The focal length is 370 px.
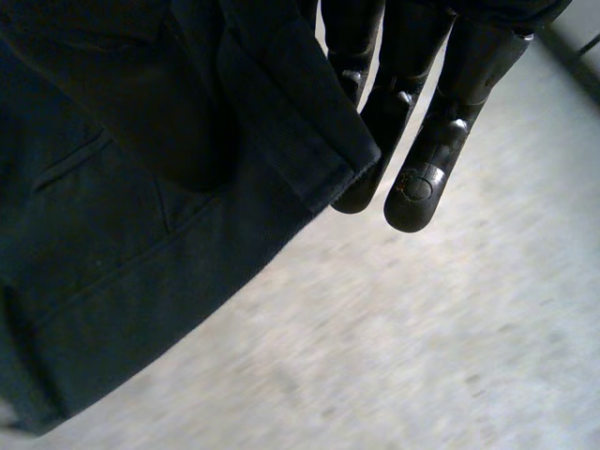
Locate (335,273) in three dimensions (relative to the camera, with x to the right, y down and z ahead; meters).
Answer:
(0.065, 0.087, 0.631)

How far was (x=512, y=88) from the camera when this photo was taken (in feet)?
3.49

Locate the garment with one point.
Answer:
(142, 187)

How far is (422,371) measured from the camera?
0.61 meters

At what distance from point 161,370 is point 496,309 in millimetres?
609

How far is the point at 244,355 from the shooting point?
20.76 inches

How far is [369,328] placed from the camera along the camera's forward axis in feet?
2.00

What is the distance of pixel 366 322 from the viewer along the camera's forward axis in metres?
0.61

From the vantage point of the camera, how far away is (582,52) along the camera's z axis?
115.2cm

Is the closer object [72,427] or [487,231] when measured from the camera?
[72,427]

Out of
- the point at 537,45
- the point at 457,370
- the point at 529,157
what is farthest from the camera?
the point at 537,45

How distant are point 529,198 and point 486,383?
48.2cm

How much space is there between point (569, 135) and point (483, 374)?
0.81m

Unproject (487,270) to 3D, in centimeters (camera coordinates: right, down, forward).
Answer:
(38.8, 9.9, 74.6)

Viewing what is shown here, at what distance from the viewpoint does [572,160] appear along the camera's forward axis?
1007 mm

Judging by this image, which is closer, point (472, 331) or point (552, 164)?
point (472, 331)

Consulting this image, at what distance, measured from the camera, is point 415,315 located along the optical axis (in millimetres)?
648

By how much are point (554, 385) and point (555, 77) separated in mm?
968
